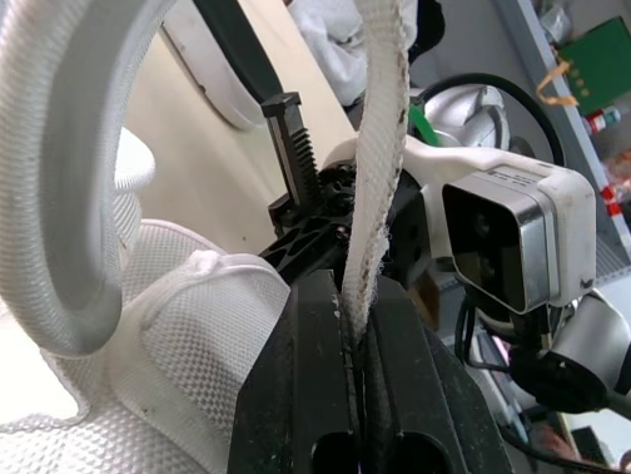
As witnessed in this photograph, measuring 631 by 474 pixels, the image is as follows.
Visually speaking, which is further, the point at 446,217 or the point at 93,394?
the point at 446,217

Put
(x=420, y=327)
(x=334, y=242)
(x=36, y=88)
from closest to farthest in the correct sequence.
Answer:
(x=36, y=88), (x=420, y=327), (x=334, y=242)

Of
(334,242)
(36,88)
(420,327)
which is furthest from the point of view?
(334,242)

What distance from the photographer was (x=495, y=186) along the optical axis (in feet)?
0.537

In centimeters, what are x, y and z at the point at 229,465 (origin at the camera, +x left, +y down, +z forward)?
(1.0, 2.7, 5.8)

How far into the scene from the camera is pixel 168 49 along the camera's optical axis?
11.58 inches

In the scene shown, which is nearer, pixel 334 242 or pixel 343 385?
pixel 343 385

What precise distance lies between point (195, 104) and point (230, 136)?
0.033 m

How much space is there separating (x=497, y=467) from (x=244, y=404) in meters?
0.032

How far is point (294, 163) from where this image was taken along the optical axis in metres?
0.192

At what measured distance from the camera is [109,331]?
8.0 centimetres

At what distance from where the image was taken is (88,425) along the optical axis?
7.5cm

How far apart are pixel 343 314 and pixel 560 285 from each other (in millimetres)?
110

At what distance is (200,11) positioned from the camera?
296 mm

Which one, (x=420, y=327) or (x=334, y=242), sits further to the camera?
(x=334, y=242)

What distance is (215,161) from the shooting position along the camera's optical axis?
28.7 centimetres

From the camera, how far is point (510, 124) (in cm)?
27.3

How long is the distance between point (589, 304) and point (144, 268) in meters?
0.297

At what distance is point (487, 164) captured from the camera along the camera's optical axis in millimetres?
176

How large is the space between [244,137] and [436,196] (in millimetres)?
182

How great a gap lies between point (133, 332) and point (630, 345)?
0.334 m

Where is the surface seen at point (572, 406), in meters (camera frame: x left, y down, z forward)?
(-0.168, 0.111, 0.325)

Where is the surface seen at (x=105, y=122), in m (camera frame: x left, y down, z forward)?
(0.026, -0.014, 0.060)
